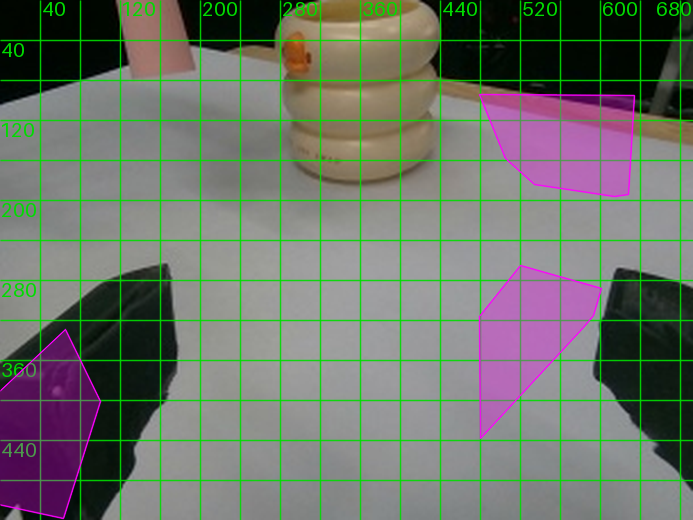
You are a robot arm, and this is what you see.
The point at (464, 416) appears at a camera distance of 7.3in.
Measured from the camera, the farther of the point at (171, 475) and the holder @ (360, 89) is the holder @ (360, 89).
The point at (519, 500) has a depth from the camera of 6.2in.
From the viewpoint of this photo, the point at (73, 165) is 15.0in away.
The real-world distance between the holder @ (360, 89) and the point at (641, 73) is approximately 70.5in.
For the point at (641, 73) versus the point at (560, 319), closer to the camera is the point at (560, 319).
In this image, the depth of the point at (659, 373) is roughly 3.0in.
